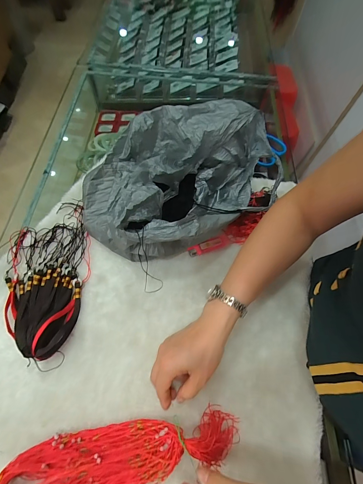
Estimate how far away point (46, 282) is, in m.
0.388
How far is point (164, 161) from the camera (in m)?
0.345
